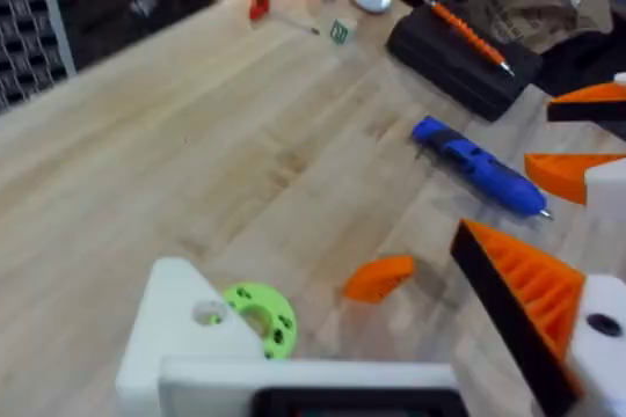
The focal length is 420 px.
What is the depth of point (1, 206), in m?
0.46
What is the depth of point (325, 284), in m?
0.48
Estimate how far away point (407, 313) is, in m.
0.49
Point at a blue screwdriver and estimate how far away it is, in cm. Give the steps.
Location: (497, 180)
Opposite edges: (416, 125), (551, 217)
Size in pixels = √((551 − 416)² + (217 − 125)²) = 163 px
True size ≈ 23.5 cm
Distance from the camera = focal length × true size / size in pixels = 420 × 23.5 / 163 = 60.6 cm
